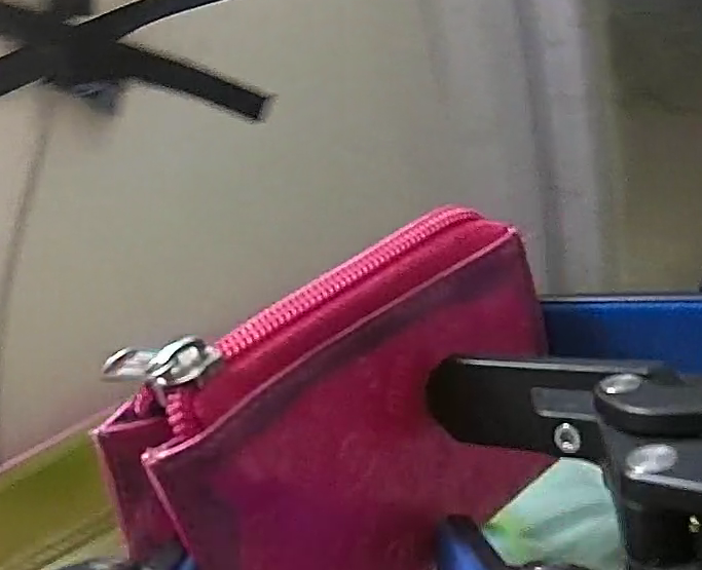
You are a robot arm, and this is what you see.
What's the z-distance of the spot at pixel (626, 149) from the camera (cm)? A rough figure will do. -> 51 centimetres
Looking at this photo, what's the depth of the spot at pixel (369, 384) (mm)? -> 139 millimetres
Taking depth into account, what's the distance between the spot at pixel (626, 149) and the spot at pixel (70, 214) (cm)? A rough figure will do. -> 36 centimetres
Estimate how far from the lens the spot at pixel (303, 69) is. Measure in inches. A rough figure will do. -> 18 inches
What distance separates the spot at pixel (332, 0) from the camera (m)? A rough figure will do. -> 0.46 metres
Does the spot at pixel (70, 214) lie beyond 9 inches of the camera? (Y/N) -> Y
